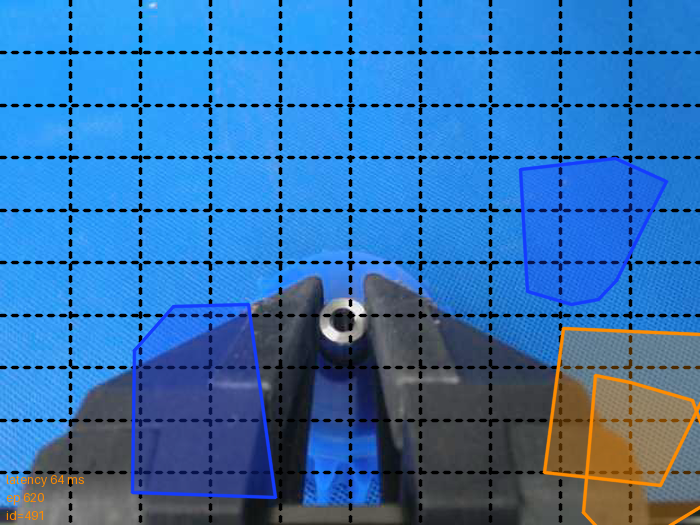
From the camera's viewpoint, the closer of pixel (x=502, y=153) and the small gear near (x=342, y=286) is the small gear near (x=342, y=286).
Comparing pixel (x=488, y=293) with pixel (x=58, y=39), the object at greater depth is pixel (x=58, y=39).
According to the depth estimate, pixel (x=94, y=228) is 8.9 in from the camera.
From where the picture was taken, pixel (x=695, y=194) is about 9.4 in away.
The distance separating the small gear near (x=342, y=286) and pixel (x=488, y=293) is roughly 2.3 in.
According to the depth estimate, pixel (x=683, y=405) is 8.1 in from the camera.
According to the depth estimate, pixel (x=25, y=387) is 7.9 in from the camera.
